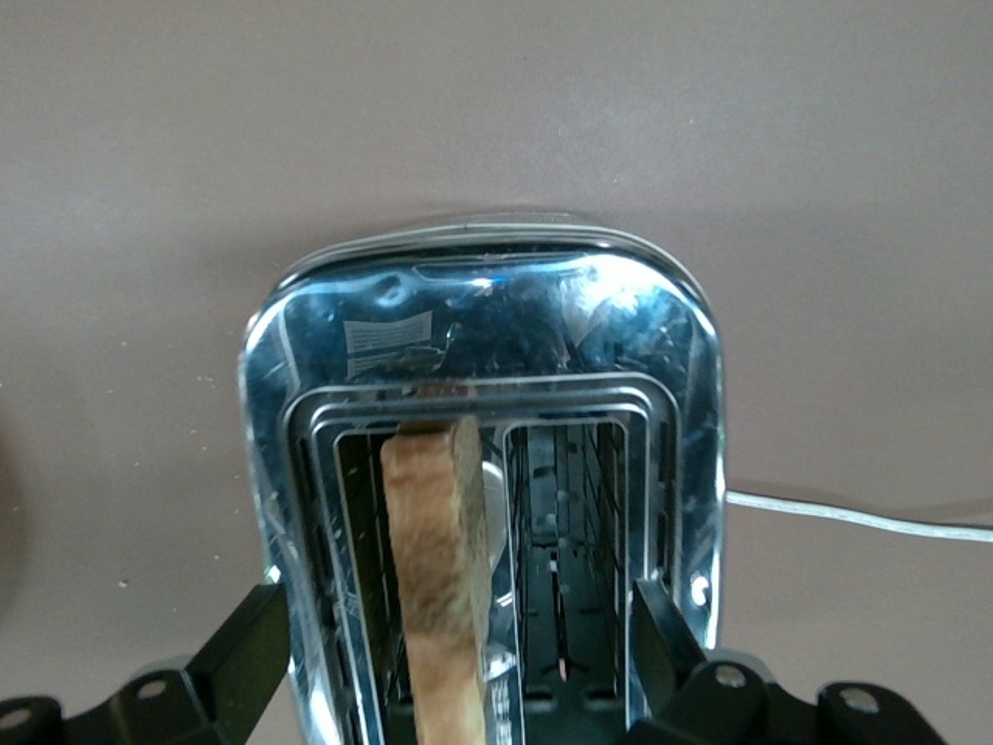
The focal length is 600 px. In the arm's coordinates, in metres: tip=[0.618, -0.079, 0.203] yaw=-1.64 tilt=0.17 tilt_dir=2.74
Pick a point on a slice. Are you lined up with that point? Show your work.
Slice: pixel (439, 575)
Spot straight below the gripper: (463, 577)
Offset right in the picture ~ -0.007 m
Offset up in the picture ~ 0.001 m
Picture right, in the arm's axes = (cos(yaw), sin(yaw)) = (cos(-1.64), sin(-1.64)) = (-0.069, -0.998)
Picture up, in the arm's axes = (-sin(yaw), cos(yaw)) = (0.998, -0.069)
Move = offset right * picture right + offset up * picture up = -0.007 * (-0.069, -0.998) + 0.001 * (0.998, -0.069) = (0.001, 0.007) m
New position = tip + move = (0.618, -0.079) + (0.001, 0.007) = (0.619, -0.072) m
Distance to move = sqrt(0.001**2 + 0.007**2) = 0.007 m
Lined up (within 0.02 m)? 0.007 < 0.02, so yes
